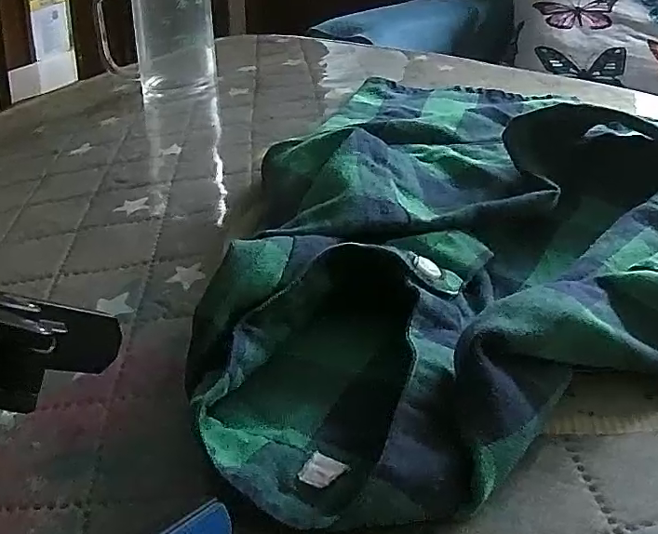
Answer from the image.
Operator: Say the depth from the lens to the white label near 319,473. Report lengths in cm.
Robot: Approximately 21.9 cm
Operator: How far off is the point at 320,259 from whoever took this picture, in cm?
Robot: Approximately 27.7 cm
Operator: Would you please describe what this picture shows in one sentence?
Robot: A green and navy checked garment lies rumpled on a table with a quilted star pattern, with a clear mug behind it, part of a black gripper at the left, and cushions in the background.
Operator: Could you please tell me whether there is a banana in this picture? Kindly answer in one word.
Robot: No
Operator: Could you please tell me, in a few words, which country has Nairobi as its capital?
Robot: Kenya
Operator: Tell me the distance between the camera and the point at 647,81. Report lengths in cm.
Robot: Approximately 148.4 cm
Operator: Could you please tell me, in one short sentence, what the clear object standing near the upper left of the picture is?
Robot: It is a clear mug with a handle.
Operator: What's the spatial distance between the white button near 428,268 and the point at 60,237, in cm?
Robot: Approximately 23.8 cm
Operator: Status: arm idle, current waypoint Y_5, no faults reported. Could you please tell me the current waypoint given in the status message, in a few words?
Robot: Waypoint Y_5
